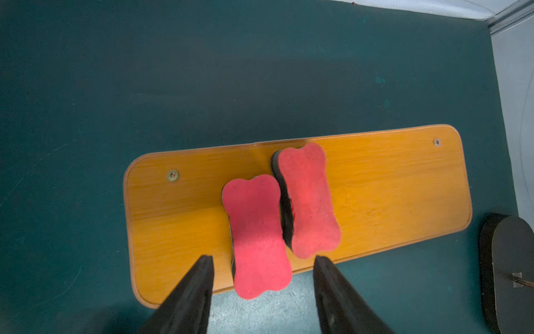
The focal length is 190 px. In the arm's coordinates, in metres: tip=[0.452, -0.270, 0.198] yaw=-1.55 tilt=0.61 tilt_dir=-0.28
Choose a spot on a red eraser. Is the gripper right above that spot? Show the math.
Red eraser: at (262, 272)
Where the gripper would land: (257, 251)
Offset right in the image ≈ 0.004 m
Offset up in the image ≈ -0.012 m
Image right, in the arm's axes = (cos(yaw), sin(yaw)) = (cos(-1.55), sin(-1.55)) = (0.021, -1.000)
Image up, in the arm's axes = (-sin(yaw), cos(yaw)) = (1.000, 0.021)
Move = offset right * image right + offset up * image up = 0.004 * (0.021, -1.000) + (-0.012) * (1.000, 0.021) = (-0.012, -0.004) m
Goal = tip + move = (0.452, -0.270) + (-0.012, -0.004) = (0.440, -0.274) m
Length of the move = sqrt((-0.012)^2 + (-0.004)^2) = 0.013 m
Lined up (within 0.02 m)? 0.013 < 0.02, so yes
